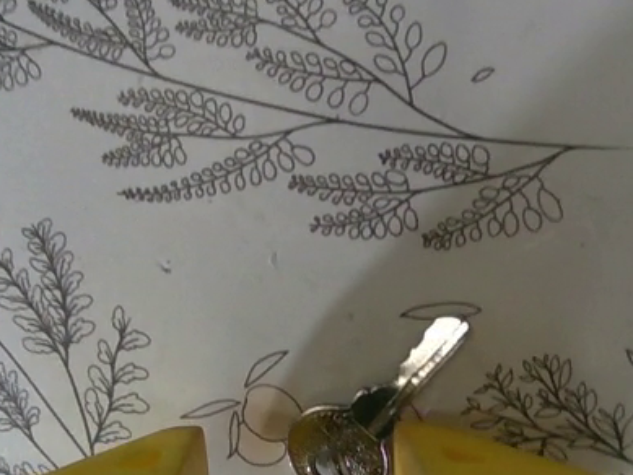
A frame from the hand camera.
(1) Give the 3D distance separating the surface at (277, 340) and the surface at (231, 467). [centimeters] Tell me briefly.
Solution: It comes to 2.2 centimetres.
(2) Estimate how far from the lens the surface at (8, 13) is. [centimeters] Tell me briefly.
Solution: Its depth is about 9.0 centimetres.
(3) I need to know if the surface at (231, 467) is closer than 16 centimetres to the camera.
Solution: Yes.
(4) Tell me the distance between the surface at (210, 18) and the surface at (8, 13). [centimeters] Tell me briefly.
Solution: Estimated: 3.1 centimetres.
(5) Tell me the distance from the viewpoint to the surface at (419, 96). [centimeters] Tell me briefly.
Solution: Somewhere near 8.6 centimetres.
(6) the camera and the surface at (277, 340) more than 20 centimetres apart?
Solution: No.
